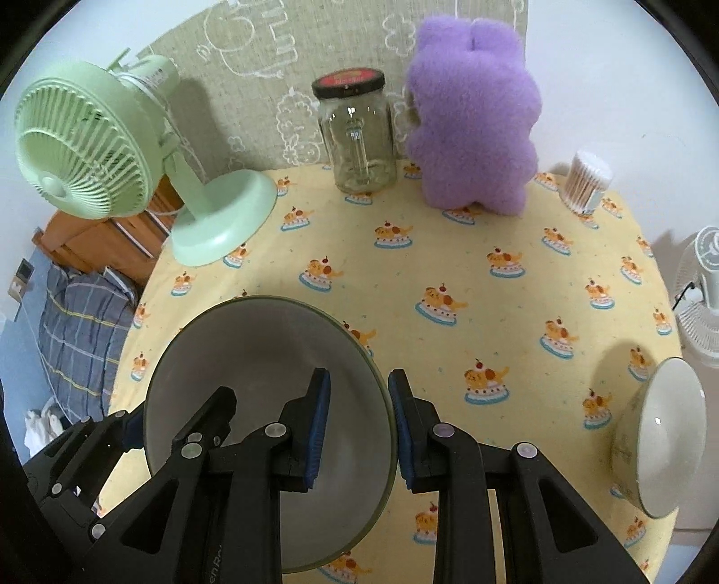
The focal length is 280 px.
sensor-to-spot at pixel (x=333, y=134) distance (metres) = 0.234
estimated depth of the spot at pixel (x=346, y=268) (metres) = 0.262
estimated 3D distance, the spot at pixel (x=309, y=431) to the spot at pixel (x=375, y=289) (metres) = 0.179
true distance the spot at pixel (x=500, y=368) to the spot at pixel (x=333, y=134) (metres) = 0.261
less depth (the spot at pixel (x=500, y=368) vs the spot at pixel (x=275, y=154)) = spot at pixel (x=500, y=368)
